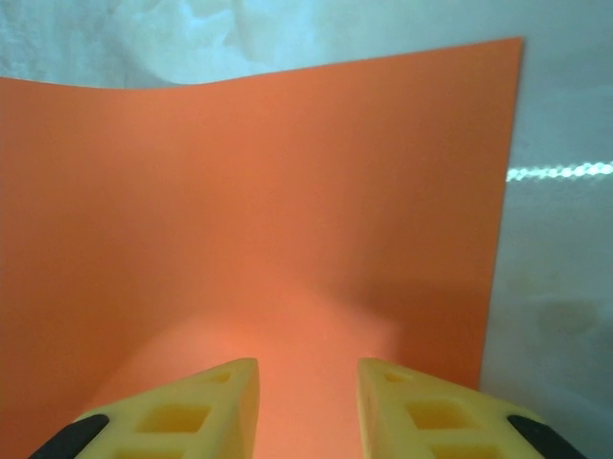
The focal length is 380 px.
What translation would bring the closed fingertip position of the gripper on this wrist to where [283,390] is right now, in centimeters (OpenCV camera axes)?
(-0.8, 1.5, 2.7)

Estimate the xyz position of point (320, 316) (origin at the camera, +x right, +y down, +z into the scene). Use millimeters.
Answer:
(4, 23, 104)

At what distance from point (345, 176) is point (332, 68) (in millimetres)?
26

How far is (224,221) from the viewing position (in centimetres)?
12.3

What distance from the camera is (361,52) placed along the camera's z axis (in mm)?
85

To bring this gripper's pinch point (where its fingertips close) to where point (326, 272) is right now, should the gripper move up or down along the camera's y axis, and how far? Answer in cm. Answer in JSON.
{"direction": "up", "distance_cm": 2.5}

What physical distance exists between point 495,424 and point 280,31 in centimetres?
10.2

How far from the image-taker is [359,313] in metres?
0.095

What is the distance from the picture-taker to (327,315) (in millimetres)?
103

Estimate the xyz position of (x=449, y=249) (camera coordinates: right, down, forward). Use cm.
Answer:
(2.9, 0.3, 7.8)

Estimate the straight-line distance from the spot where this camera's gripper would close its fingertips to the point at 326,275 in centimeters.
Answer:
2.5

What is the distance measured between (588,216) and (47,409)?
0.631ft

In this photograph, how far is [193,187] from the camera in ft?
0.425

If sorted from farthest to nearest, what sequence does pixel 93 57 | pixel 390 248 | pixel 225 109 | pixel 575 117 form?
pixel 93 57
pixel 225 109
pixel 390 248
pixel 575 117

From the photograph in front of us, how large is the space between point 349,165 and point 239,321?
0.069 m

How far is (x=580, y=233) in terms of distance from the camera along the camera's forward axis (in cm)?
6.3

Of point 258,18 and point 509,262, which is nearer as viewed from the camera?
point 509,262

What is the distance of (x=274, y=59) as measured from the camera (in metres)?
0.104

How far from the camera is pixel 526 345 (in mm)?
73

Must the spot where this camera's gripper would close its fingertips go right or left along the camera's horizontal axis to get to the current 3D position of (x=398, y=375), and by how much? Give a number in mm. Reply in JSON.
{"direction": "right", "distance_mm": 19}

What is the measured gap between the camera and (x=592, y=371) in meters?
0.066

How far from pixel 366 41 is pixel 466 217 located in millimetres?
45

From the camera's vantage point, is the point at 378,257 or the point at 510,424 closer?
the point at 510,424

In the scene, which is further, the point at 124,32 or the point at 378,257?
the point at 124,32

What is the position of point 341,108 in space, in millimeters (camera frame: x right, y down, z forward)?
(8, -29, 88)

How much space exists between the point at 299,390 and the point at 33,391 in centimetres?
11.5

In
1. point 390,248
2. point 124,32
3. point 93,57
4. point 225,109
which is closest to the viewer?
point 390,248
